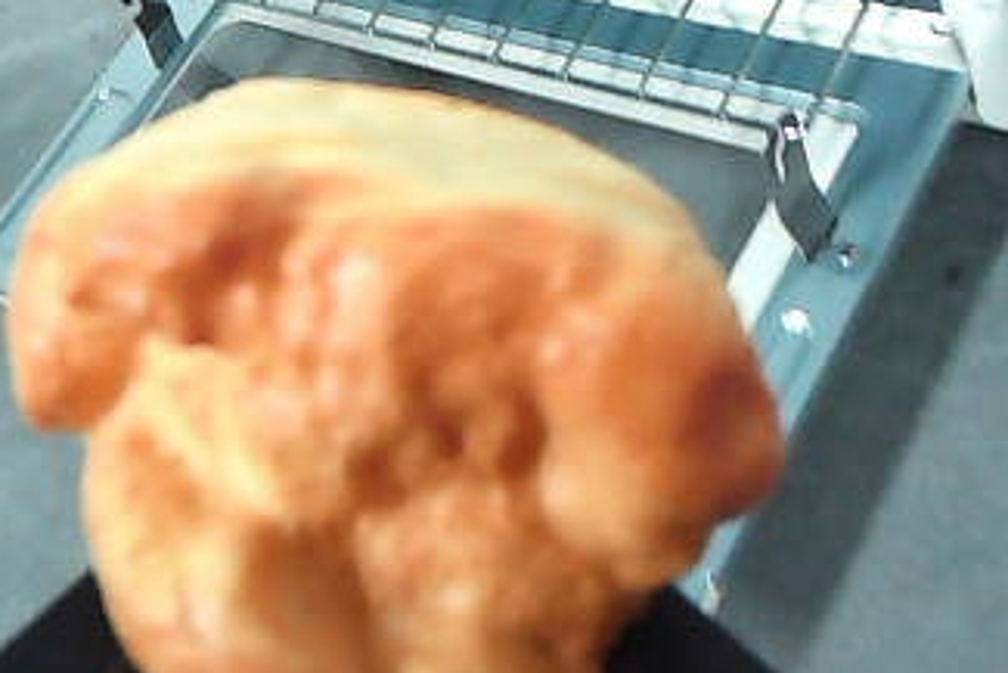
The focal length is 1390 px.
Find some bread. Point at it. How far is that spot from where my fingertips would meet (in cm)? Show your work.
Where the fingertips would meet: pixel (374, 524), depth ≈ 12.3 cm
Bread: pixel (404, 364), depth ≈ 7.8 cm
Forward = object depth − fingertip depth = 7.8 − 12.3 = -4.5 cm
Right of the fingertips ≈ 0.1 cm
Down from the fingertips ≈ -2.0 cm
Distance = √(forward² + right² + down²) = √((-4.5)² + 0.1² + (-2.0)²) = 4.9 cm
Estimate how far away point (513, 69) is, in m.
0.44
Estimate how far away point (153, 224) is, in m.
0.08
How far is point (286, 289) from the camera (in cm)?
8.1
